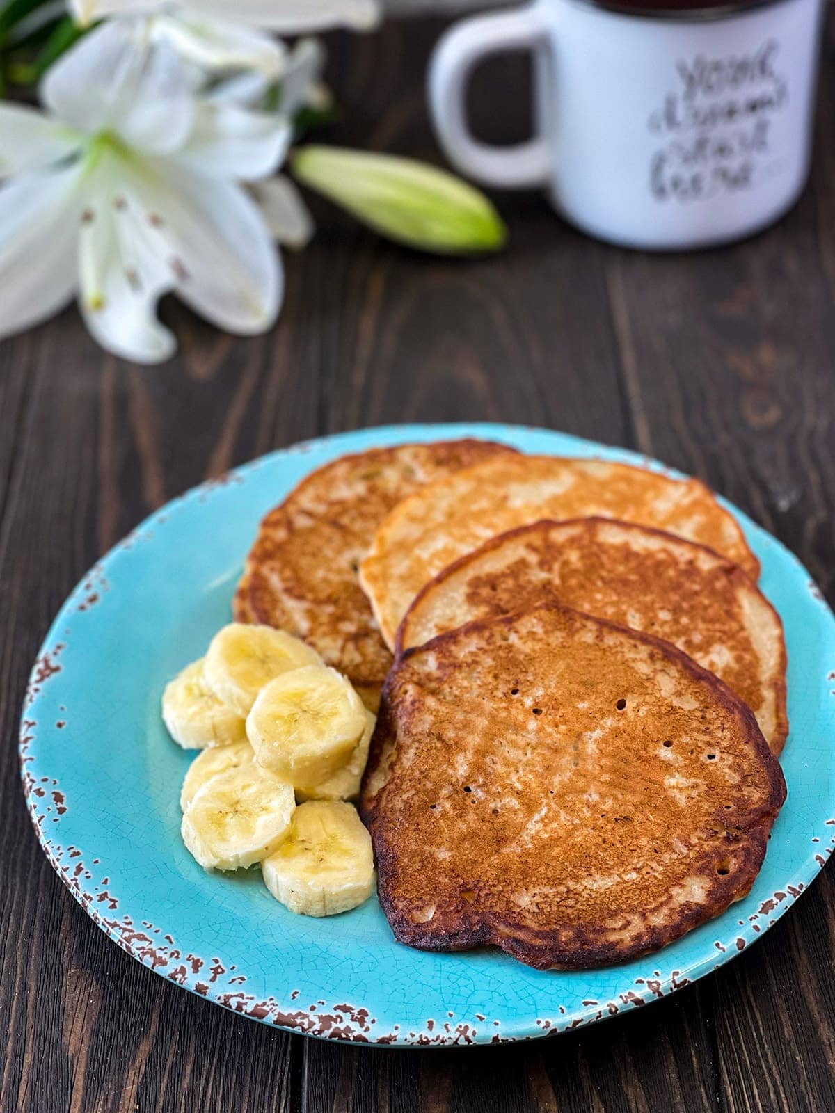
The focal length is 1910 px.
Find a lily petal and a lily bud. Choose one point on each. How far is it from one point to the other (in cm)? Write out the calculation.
Lily petal: at (122, 270), depth ≈ 72.5 cm
Lily bud: at (403, 199), depth ≈ 78.4 cm
Offset across the image ≈ 11.3 cm
Depth offset = 78.4 − 72.5 = 5.9 cm
Straight-line distance = √(offset across the image² + depth offset²) = √(11.3² + 5.9²) = 12.7 cm
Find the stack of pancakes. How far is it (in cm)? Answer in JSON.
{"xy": [538, 690], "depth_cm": 52.1}
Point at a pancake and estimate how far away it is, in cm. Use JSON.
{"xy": [562, 790], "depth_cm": 50.2}
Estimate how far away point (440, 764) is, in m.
0.51
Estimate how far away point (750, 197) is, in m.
0.77
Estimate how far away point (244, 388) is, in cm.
75.0
